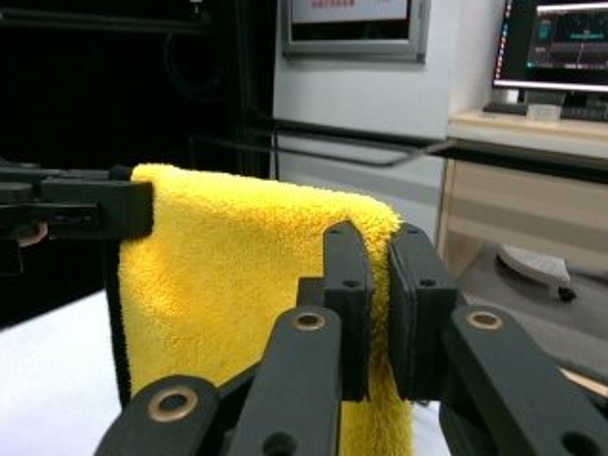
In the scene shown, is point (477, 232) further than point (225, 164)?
No

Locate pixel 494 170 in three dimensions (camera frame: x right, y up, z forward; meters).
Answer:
(0.658, 0.200, 1.375)

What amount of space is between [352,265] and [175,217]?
0.358ft

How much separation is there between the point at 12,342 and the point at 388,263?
580mm

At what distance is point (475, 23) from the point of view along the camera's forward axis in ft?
4.523

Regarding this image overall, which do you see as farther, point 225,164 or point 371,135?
point 225,164

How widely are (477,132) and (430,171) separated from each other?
230mm

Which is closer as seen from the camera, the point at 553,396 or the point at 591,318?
the point at 553,396

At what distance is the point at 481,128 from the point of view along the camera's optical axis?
1.310m

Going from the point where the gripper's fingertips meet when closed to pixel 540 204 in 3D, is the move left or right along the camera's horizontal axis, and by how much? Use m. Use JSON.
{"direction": "right", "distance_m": 0.766}

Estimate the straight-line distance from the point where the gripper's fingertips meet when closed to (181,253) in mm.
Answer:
91

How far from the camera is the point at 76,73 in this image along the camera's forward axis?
1271 millimetres

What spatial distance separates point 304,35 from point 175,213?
5.395ft

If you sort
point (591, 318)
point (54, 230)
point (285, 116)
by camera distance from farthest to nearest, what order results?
point (285, 116) > point (591, 318) > point (54, 230)

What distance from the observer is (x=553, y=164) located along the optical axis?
93.6 centimetres

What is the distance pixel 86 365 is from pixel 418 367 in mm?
501

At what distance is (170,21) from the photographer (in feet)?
4.493

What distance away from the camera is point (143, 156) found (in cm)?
150.3

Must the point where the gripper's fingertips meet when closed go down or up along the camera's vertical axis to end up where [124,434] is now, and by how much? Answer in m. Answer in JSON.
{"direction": "down", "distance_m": 0.018}

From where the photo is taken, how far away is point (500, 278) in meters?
1.823

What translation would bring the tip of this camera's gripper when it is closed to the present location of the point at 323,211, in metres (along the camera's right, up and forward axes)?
(-0.011, 0.011, 0.007)

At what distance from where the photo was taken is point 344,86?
1616 mm

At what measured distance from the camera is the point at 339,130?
4.444ft

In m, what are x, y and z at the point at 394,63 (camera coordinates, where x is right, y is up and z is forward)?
(0.323, 0.587, 1.449)

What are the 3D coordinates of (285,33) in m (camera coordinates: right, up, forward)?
(-0.070, 0.787, 1.671)

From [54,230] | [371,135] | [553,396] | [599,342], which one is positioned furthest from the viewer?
[599,342]

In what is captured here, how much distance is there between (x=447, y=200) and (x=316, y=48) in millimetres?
775
